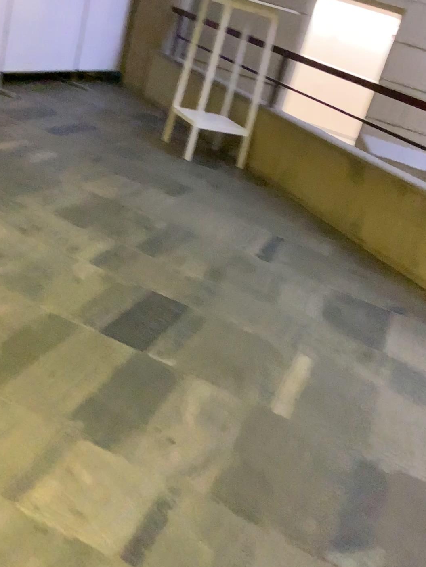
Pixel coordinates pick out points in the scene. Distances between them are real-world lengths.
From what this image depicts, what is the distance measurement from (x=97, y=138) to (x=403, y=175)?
7.02 feet

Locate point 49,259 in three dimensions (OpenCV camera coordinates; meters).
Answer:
(-0.67, -0.10, 2.65)

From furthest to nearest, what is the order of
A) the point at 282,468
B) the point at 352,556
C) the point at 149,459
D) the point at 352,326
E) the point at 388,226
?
the point at 388,226 > the point at 352,326 > the point at 282,468 > the point at 149,459 > the point at 352,556

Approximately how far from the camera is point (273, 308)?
2827 millimetres

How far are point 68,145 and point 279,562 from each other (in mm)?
3318

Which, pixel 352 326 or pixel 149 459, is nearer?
pixel 149 459

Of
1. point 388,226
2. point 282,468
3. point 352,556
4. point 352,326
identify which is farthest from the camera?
point 388,226

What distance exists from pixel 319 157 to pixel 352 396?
243 centimetres

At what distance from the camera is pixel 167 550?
149 centimetres

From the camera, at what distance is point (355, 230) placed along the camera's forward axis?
13.3 feet

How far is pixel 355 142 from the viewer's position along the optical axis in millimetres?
4253

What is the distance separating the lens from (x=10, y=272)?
2.46 metres

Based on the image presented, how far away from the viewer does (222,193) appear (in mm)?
4201

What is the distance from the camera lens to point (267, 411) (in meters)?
2.11

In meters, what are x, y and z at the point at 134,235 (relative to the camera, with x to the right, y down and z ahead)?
(-0.38, -0.23, 3.13)

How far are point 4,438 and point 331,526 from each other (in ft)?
2.87

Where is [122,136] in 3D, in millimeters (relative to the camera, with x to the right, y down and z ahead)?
(-693, -1128, 4860)

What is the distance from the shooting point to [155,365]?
2152 millimetres

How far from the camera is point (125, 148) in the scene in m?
4.56

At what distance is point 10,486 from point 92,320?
2.80 ft

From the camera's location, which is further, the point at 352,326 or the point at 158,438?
the point at 352,326

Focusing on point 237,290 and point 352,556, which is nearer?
point 352,556

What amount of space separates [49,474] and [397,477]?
1.03 m
